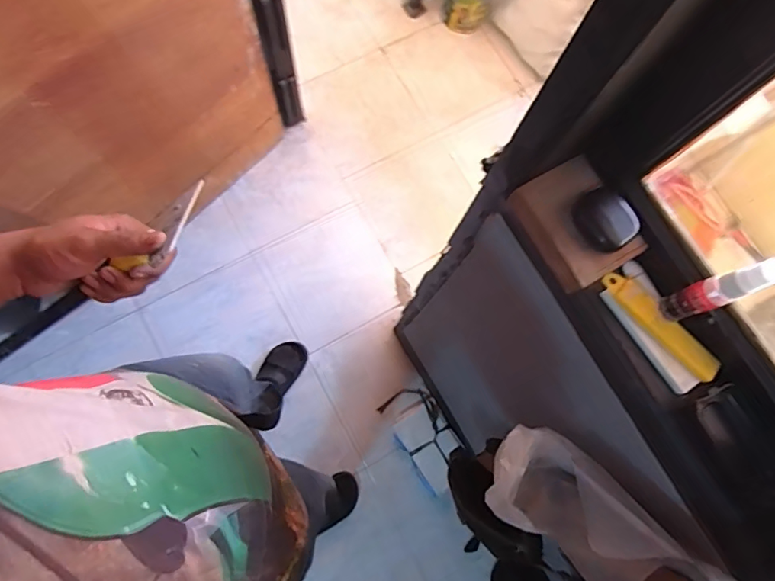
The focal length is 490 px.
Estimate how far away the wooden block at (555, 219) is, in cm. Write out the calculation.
Opposite edges: (544, 173), (610, 272)
Real size ≈ 11.2 cm
Size in the image = √((610 − 544)² + (272 − 173)²) = 119 px
Distance from the camera = focal length × real size / size in the image = 490 × 11.2 / 119 = 46.1 cm
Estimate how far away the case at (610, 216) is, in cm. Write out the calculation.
Opposite edges: (586, 193), (623, 246)
Real size ≈ 5.9 cm
Size in the image = √((623 − 586)² + (246 − 193)²) = 65 px
Distance from the camera = focal length × real size / size in the image = 490 × 5.9 / 65 = 44.5 cm
